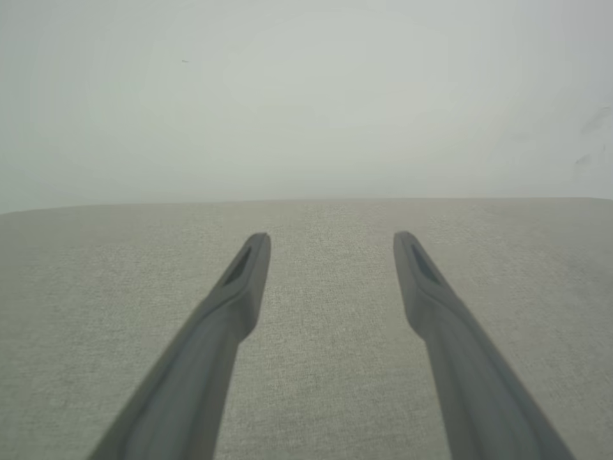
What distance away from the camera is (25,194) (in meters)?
0.589

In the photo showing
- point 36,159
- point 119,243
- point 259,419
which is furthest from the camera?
point 36,159

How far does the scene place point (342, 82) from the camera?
52.5cm

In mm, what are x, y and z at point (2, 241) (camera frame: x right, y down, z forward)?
(-318, 12, 355)

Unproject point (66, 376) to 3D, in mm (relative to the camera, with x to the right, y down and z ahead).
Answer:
(-153, 94, 217)

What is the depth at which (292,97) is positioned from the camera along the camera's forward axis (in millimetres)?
532

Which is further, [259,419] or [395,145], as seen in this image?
[395,145]

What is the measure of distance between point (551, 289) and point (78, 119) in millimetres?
689

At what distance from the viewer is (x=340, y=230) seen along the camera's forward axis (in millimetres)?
369

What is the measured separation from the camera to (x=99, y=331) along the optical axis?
247mm

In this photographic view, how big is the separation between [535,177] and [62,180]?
94.4cm

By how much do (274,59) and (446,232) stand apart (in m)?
0.375

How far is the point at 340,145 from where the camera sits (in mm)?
584

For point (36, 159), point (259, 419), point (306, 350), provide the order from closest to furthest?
point (259, 419)
point (306, 350)
point (36, 159)

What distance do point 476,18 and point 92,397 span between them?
0.681 meters

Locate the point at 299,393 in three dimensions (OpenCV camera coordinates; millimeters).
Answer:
(-4, 103, 205)

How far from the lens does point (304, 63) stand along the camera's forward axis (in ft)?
1.658

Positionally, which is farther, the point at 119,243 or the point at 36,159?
the point at 36,159

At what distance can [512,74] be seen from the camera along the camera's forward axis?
539mm

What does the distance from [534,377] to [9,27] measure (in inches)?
29.05

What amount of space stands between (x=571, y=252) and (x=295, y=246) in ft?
1.059

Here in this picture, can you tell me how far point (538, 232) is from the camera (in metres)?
0.376
